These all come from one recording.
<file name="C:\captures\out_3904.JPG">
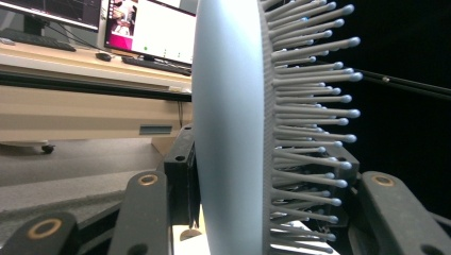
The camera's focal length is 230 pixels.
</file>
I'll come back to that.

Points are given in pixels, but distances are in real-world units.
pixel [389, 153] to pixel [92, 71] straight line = 138 centimetres
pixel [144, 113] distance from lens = 137 centimetres
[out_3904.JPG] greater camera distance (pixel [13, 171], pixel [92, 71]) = pixel [13, 171]
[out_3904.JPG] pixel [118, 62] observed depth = 132 centimetres
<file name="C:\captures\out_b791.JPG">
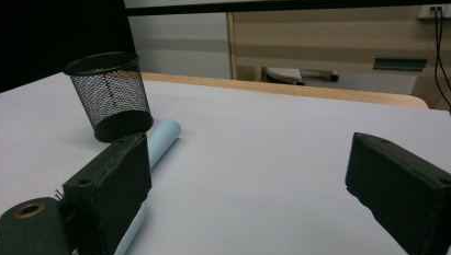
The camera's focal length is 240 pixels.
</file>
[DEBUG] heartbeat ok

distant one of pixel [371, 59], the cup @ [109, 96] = pixel [371, 59]
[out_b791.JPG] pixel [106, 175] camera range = 7 centimetres
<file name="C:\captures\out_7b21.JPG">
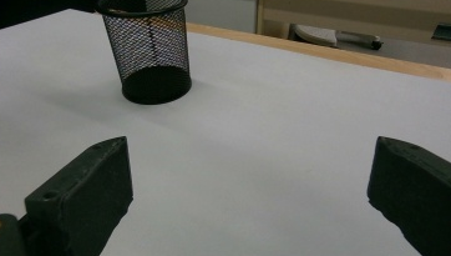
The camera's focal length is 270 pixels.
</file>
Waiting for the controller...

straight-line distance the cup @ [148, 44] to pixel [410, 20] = 131 centimetres
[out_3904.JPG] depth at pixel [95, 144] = 182 centimetres
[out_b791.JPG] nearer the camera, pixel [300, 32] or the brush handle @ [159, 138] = the brush handle @ [159, 138]
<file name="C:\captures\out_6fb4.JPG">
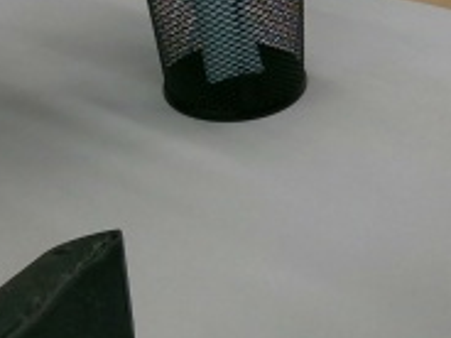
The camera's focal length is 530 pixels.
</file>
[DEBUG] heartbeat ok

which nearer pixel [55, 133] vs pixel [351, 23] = pixel [55, 133]
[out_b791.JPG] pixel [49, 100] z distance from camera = 47 centimetres
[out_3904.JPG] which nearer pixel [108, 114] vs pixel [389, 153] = pixel [389, 153]
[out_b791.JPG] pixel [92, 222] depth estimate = 6 centimetres
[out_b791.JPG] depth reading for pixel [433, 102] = 126 centimetres
